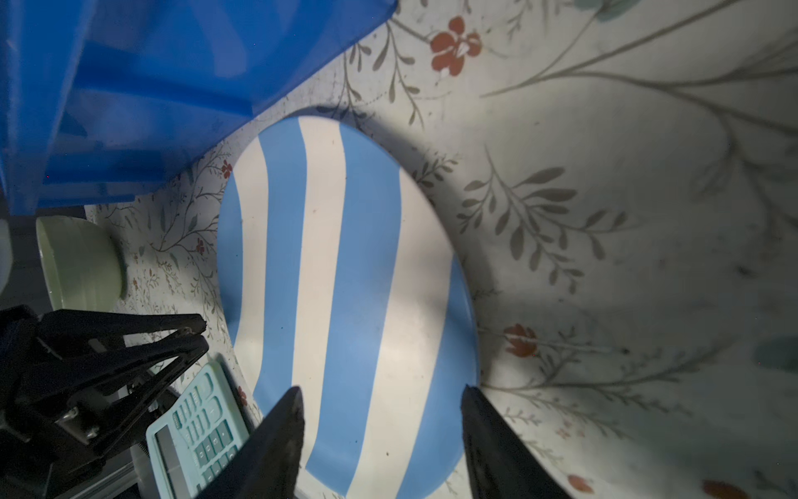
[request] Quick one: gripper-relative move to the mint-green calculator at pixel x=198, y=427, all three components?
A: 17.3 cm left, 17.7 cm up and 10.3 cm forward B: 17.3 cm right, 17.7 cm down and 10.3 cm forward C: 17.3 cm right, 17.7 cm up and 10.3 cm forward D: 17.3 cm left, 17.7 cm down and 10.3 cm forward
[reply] D: 17.3 cm left, 17.7 cm down and 10.3 cm forward
